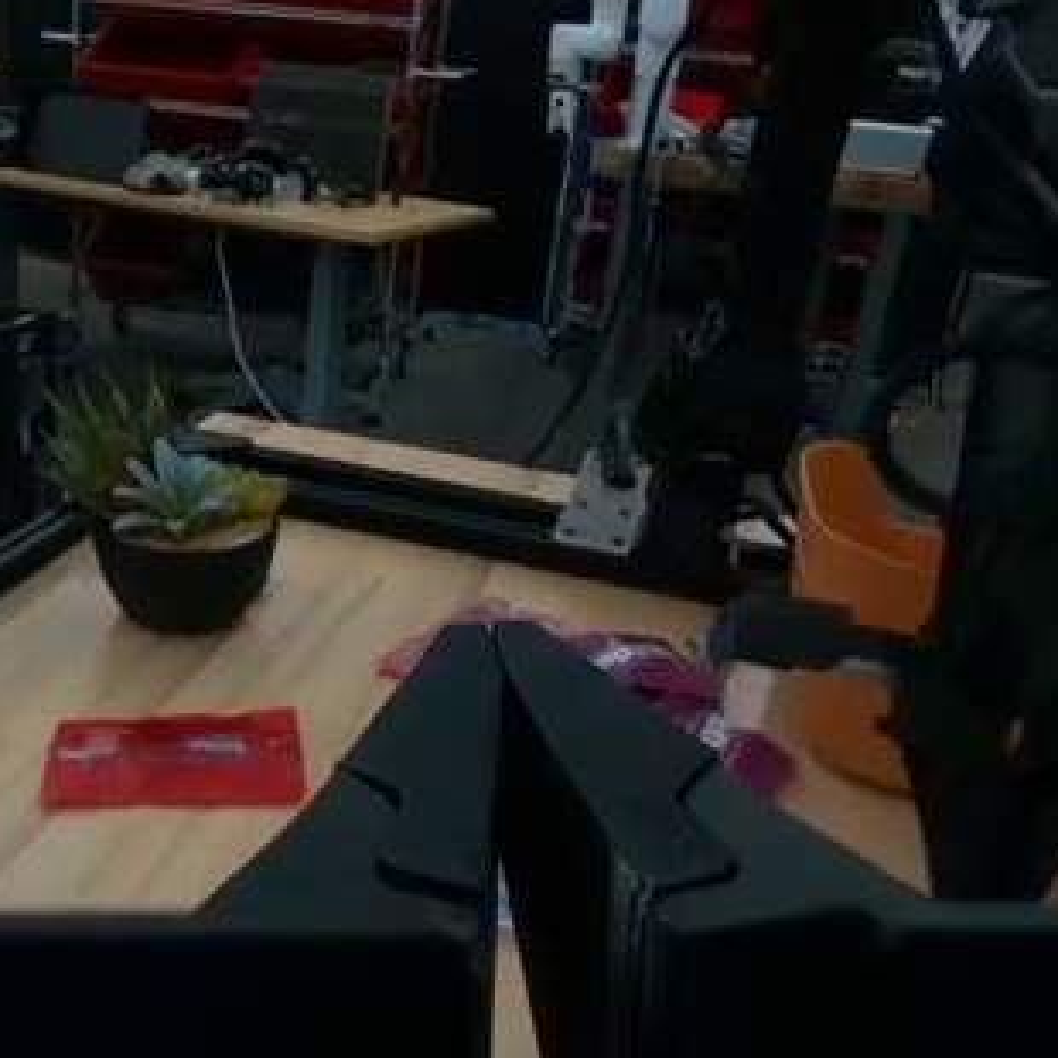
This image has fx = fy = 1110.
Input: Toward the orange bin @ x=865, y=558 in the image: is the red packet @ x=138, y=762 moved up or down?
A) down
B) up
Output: B
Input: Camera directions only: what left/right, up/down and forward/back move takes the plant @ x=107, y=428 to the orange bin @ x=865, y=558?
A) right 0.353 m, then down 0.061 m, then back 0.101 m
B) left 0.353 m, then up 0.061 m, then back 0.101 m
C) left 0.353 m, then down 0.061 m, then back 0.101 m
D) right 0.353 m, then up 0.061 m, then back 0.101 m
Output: A
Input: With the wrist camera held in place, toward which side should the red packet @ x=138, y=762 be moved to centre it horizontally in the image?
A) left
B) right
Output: B
